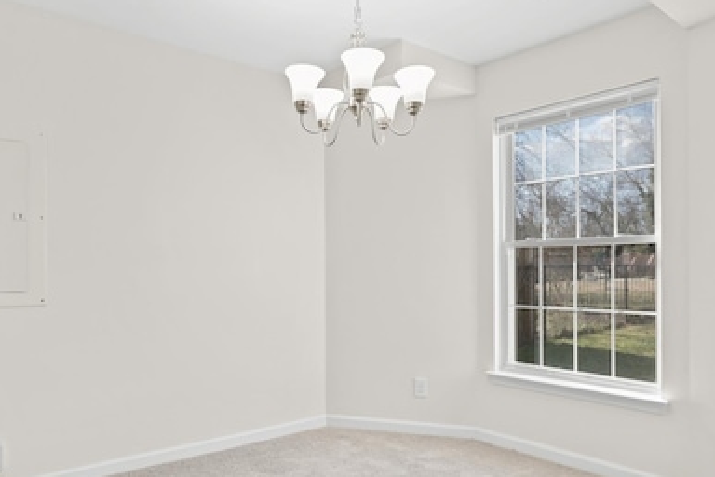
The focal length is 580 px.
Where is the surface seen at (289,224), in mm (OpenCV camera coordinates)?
(-487, -93, 4012)

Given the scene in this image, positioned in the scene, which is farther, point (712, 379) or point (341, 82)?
point (341, 82)

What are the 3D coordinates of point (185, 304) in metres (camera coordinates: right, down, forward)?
(-1.06, 0.41, 3.41)

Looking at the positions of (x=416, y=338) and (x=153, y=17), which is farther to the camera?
(x=416, y=338)

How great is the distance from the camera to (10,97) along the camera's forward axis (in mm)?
2781

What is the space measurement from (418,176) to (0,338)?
8.95 ft

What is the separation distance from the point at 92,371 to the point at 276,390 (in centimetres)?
128

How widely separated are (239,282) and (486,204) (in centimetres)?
170

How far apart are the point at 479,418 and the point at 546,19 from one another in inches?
96.4

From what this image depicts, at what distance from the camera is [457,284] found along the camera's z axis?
3.93m

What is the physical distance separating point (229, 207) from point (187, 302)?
0.68 meters

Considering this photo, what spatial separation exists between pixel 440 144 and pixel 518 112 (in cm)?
52

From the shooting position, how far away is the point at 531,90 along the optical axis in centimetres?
373

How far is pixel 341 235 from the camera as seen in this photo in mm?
4185

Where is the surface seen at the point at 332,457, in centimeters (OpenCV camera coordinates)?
(-16, 133, 343)

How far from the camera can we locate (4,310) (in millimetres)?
2701

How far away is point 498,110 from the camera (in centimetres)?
389

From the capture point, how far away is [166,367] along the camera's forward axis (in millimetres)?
3297

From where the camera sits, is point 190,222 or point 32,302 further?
point 190,222

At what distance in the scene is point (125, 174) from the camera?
318 centimetres

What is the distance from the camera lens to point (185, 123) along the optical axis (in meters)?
3.47
